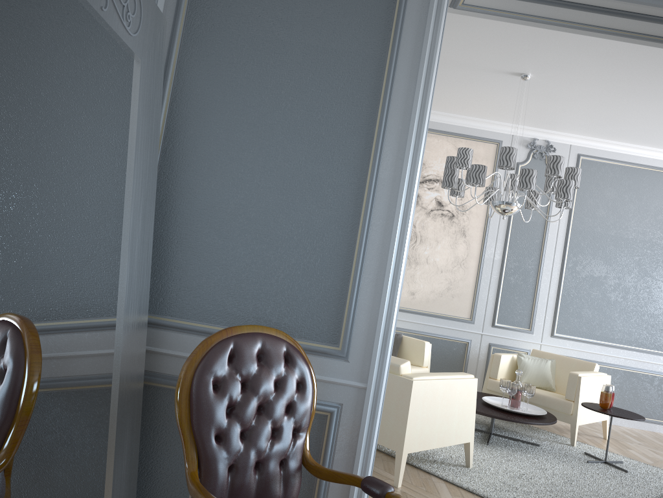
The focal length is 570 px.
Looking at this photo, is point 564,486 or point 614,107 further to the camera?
point 614,107

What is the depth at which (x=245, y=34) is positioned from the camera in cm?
207

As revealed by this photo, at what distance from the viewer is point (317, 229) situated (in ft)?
6.69

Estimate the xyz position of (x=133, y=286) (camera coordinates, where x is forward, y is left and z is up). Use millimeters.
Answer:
(1777, 614, -148)

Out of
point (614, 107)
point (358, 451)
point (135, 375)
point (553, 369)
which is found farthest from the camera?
point (553, 369)

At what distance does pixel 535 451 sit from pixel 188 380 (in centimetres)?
325

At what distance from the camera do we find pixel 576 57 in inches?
155

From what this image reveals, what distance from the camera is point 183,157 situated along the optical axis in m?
2.05

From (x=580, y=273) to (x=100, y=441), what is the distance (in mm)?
5129

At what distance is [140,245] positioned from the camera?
182 cm

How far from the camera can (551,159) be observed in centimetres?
392

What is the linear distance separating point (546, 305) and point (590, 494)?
2569 mm

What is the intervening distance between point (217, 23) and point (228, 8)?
7 centimetres

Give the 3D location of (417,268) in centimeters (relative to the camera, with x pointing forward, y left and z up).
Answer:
(568, -85, -29)

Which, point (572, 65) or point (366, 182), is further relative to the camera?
point (572, 65)

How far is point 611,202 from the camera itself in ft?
18.7

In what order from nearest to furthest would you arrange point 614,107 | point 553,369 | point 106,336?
point 106,336
point 614,107
point 553,369

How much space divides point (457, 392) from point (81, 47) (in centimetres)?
271

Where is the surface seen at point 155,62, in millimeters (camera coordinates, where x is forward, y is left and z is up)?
(1872, 575, 574)

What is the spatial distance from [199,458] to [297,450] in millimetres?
329

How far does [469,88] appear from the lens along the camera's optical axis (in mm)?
4882

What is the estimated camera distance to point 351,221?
2.04m

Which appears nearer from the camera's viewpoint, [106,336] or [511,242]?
[106,336]
